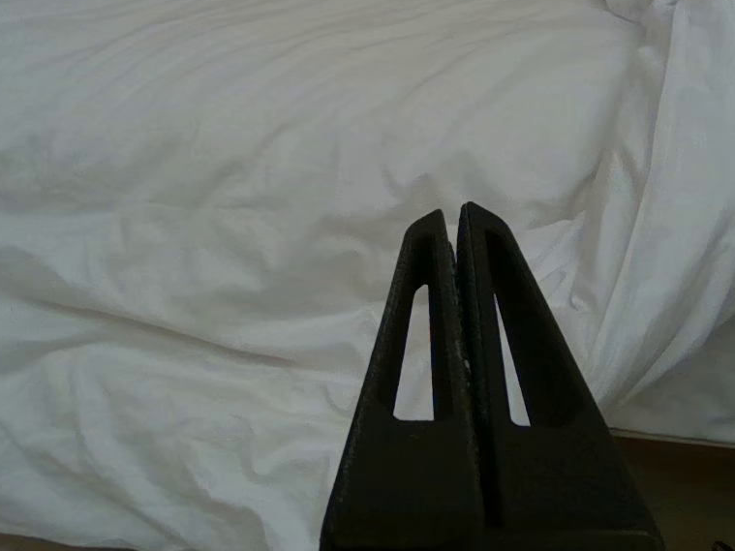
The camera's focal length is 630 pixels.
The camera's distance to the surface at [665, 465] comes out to 57 cm.
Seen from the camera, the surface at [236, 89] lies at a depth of 53 cm.
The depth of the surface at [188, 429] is 49 cm.
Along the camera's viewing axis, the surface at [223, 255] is 50 cm out.
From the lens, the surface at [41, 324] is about 55 cm away.
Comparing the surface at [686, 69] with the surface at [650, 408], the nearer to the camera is the surface at [686, 69].
